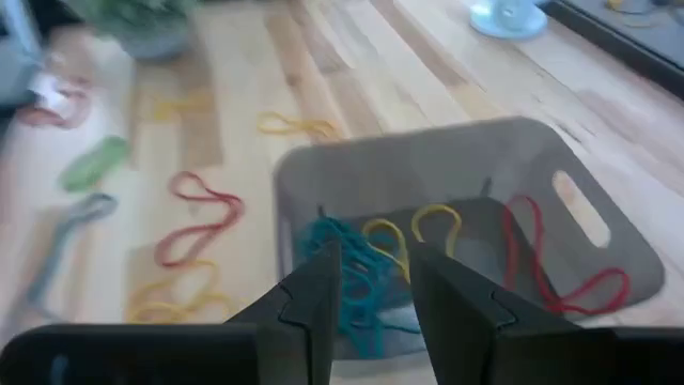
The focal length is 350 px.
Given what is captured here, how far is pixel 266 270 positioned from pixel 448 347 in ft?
0.713

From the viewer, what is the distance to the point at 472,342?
0.066 metres

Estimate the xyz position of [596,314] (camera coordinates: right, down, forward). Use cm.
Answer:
(14.2, 6.7, 19.2)

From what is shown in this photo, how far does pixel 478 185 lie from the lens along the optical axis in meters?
0.296

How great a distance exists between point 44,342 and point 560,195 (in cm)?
27.4

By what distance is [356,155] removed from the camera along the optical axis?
0.819 feet

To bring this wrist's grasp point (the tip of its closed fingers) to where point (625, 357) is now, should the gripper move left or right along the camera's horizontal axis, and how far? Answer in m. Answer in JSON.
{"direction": "right", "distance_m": 0.019}

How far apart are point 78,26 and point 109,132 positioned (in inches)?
12.61

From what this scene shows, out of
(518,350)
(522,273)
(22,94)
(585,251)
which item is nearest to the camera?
(518,350)

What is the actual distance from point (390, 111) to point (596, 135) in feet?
0.698

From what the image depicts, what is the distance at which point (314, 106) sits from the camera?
0.402 meters

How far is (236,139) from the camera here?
0.374 m

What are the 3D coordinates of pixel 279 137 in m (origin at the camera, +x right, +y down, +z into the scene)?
(-0.069, -0.062, 0.372)

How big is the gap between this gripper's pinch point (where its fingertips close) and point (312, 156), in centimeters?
14.4

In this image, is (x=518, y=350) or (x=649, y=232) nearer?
(x=518, y=350)

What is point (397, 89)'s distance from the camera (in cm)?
41.5

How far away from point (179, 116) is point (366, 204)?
26.0cm

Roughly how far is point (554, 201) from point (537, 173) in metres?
0.025

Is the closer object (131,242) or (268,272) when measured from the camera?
(268,272)

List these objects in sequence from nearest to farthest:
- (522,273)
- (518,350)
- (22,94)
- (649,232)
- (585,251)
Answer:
(518,350), (585,251), (522,273), (649,232), (22,94)

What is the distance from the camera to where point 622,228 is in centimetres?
19.6

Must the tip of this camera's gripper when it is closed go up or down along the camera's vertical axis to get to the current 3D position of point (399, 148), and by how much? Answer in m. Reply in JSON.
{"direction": "up", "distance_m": 0.052}

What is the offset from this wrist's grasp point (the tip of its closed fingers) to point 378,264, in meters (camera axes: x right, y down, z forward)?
(0.017, 0.035, 0.161)

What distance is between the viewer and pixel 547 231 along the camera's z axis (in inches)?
10.07

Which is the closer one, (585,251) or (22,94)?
(585,251)

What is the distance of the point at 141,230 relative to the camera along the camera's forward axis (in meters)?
0.305

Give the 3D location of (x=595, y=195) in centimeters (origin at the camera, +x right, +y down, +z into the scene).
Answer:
(15.5, 0.0, 21.1)
